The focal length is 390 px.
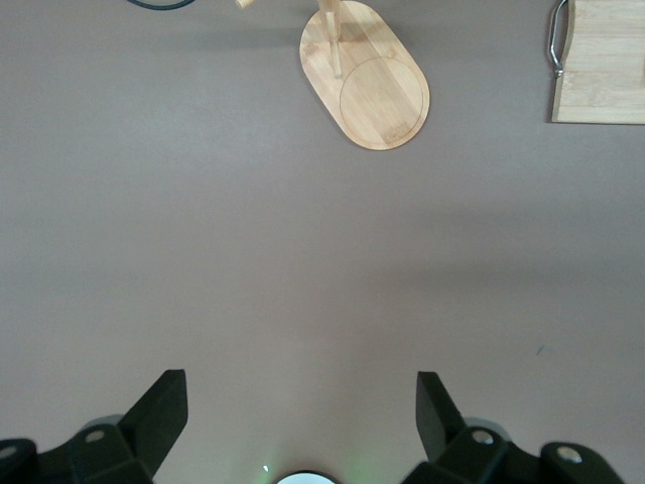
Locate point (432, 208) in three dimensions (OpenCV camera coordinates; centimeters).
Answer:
(16.4, -5.8, 59.8)

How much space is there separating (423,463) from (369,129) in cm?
53.0

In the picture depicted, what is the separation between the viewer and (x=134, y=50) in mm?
566

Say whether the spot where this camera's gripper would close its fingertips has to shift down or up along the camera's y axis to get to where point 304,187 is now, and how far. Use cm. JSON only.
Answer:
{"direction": "up", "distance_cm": 15.3}

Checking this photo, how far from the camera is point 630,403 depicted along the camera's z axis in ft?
2.15

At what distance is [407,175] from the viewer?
58.9cm

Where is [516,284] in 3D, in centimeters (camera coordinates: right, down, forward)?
(30.4, 6.1, 61.9)

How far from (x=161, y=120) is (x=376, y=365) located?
517 mm

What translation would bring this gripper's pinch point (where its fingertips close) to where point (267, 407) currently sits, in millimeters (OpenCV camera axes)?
(-91, 220, 516)

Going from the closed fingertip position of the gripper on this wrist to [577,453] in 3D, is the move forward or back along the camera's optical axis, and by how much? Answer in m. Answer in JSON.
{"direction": "back", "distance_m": 0.070}

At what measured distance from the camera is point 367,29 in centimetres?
54.0

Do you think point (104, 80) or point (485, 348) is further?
point (485, 348)

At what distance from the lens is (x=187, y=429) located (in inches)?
27.40

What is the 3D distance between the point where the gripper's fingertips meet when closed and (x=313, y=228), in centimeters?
45.5

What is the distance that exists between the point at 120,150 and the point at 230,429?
50.3cm

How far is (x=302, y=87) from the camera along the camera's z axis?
56.8cm

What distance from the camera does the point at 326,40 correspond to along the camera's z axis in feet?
1.79

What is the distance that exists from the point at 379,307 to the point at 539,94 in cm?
39.5

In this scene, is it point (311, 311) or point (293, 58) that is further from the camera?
point (311, 311)

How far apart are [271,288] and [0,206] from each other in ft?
1.49

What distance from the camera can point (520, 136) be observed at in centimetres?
57.2

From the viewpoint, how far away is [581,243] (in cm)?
60.2

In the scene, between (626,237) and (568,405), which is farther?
(568,405)

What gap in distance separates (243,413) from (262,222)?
34.3 cm

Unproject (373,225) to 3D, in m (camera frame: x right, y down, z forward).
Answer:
(0.074, -0.032, 0.607)

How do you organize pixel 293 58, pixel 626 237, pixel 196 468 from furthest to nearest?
pixel 196 468 > pixel 626 237 > pixel 293 58

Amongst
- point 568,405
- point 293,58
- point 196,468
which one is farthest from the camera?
point 196,468
